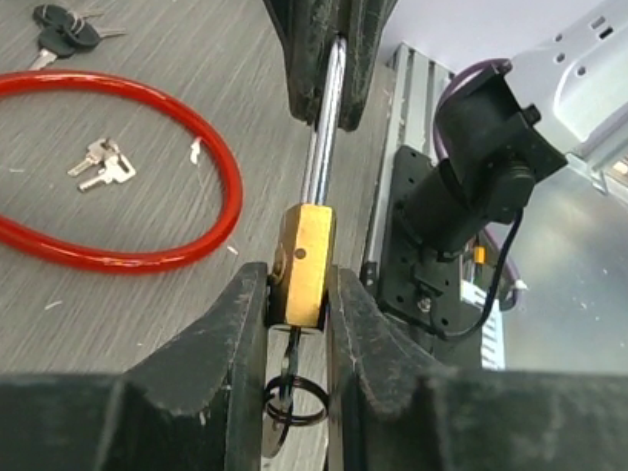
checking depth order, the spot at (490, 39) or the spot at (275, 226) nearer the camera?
the spot at (275, 226)
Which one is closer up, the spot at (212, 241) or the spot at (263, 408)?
the spot at (263, 408)
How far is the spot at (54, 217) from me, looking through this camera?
35.8 centimeters
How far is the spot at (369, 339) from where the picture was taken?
9.6 centimeters
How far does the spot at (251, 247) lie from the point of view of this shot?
42.0 centimeters
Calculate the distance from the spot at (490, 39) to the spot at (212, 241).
48.7 centimeters
